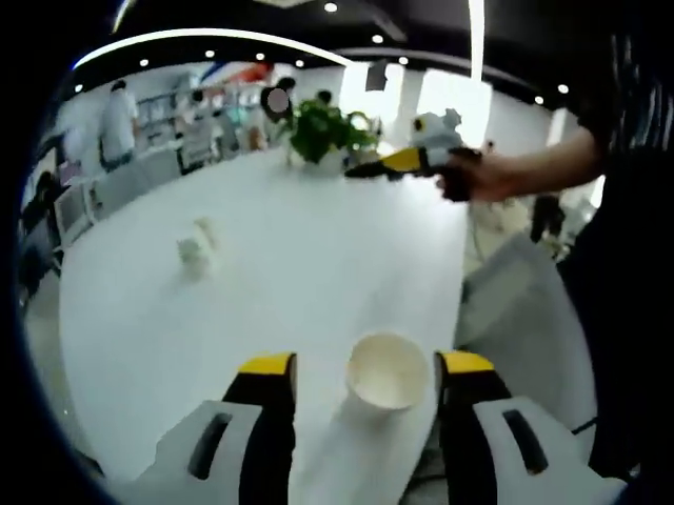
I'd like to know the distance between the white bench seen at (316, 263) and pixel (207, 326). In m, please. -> roughly 0.223m
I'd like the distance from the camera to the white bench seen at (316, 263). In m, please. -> roughly 0.407m
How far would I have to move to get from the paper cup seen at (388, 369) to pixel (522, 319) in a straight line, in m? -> roughly 0.228m
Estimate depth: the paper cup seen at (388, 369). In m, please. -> roughly 0.184m
